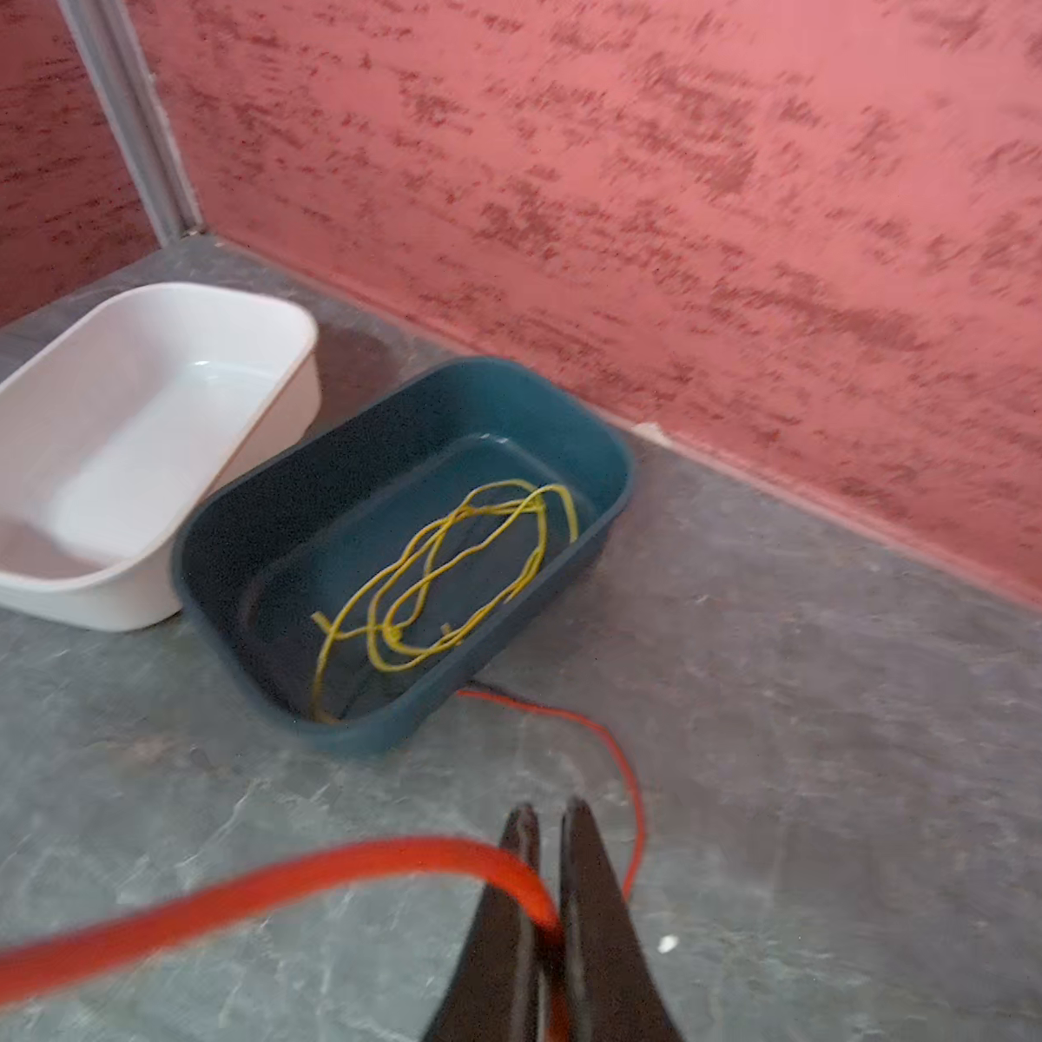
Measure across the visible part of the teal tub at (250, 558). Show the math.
Actual size ≈ 24.7 cm
Edges: (243, 676), (564, 390)
Size in the image = √((564 - 243)² + (676 - 390)²) = 430 px
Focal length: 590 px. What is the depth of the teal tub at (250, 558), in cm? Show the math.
Distance = focal length × actual size / size in the image = 590 × 24.7 / 430 = 33.9 cm
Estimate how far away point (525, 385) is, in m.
0.404
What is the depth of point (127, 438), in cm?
43.2
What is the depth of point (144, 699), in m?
0.318
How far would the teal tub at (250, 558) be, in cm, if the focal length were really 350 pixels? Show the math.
Distance = focal length × actual size / size in the image = 350 × 24.7 / 430 = 20.1 cm
